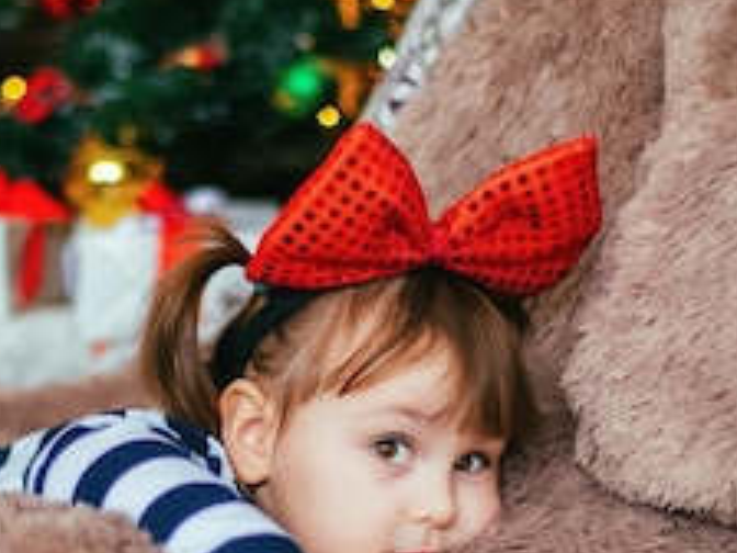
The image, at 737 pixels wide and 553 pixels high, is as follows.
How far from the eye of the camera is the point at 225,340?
120cm

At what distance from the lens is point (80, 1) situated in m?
2.36

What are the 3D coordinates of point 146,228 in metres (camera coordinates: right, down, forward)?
(-0.24, -0.05, 2.03)

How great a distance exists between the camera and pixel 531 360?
49.8 inches

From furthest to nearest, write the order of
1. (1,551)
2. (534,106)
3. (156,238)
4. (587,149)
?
1. (156,238)
2. (534,106)
3. (587,149)
4. (1,551)

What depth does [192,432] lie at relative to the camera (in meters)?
1.14

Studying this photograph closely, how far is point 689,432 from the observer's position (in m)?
1.08

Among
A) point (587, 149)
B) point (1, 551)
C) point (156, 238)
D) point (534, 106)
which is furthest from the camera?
point (156, 238)

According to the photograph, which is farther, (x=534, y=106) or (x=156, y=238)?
(x=156, y=238)

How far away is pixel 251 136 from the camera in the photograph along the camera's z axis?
94.8 inches

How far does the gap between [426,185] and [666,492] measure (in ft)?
1.31

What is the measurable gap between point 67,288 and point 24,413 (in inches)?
20.7

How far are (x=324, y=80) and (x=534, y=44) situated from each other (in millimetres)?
873

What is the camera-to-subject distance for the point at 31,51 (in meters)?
2.69

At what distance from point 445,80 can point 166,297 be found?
0.36m

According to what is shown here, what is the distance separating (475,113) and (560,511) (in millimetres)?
376

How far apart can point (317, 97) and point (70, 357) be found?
0.46 m

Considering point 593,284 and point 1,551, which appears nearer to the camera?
point 1,551

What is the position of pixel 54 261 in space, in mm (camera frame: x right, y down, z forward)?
(-356, -18, 2152)

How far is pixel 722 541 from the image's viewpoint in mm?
1123

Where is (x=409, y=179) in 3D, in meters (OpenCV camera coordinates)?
(0.02, -0.06, 1.11)

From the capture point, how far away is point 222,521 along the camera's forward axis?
995mm
